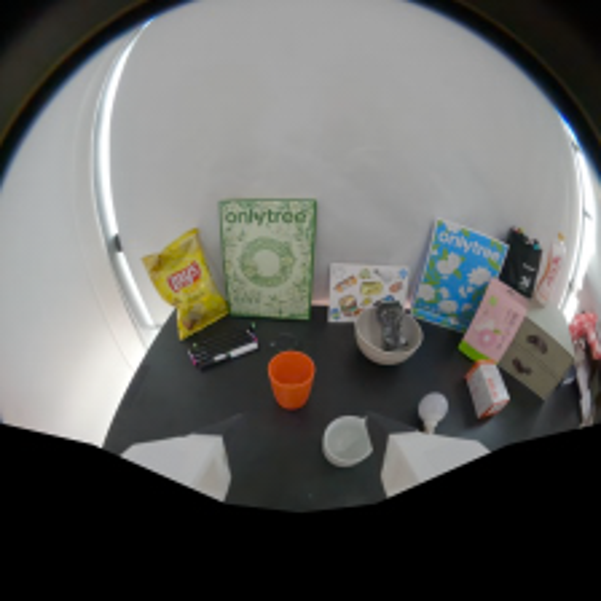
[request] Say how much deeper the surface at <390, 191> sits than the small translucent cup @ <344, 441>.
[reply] 115 mm
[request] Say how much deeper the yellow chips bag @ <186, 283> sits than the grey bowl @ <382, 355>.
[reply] 77 mm
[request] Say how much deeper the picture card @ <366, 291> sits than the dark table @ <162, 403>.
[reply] 194 mm
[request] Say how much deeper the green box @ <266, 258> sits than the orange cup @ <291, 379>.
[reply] 97 mm
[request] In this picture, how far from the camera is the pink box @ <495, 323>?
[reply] 408 mm
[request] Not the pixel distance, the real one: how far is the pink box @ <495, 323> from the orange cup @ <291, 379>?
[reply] 486 mm
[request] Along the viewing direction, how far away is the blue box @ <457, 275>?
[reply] 478 mm
